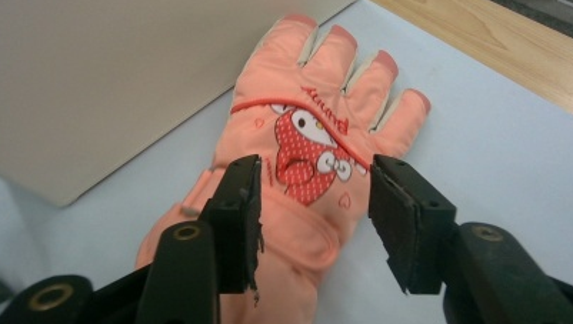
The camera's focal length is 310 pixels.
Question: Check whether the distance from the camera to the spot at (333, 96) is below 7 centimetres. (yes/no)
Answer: no

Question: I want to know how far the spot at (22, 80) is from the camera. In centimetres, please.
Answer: 13.2 centimetres

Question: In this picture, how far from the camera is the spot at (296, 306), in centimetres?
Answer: 12.8 centimetres

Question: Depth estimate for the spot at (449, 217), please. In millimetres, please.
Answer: 71 millimetres

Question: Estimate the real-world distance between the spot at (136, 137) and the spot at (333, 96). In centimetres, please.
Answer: 12.4 centimetres

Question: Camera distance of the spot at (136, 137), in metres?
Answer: 0.195 metres

